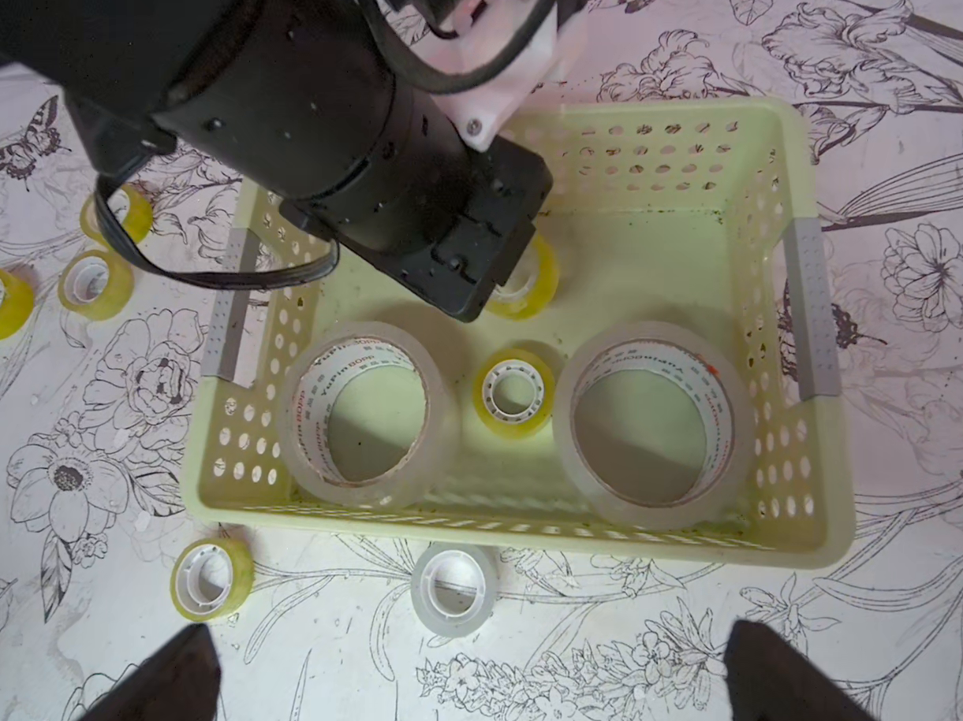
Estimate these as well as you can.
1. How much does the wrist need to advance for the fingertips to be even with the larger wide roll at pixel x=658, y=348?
19.8 centimetres from the fingertips.
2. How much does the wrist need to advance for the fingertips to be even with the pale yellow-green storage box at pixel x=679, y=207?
28.9 centimetres from the fingertips.
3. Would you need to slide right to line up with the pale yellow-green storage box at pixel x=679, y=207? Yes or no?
yes
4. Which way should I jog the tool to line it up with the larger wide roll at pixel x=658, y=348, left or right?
Confirmed: right.
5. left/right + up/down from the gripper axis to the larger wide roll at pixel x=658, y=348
It's 9.8 centimetres right and 3.8 centimetres down.
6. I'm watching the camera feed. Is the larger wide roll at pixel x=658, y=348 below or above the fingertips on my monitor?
In the 2D image, the larger wide roll at pixel x=658, y=348 is above the fingertips.
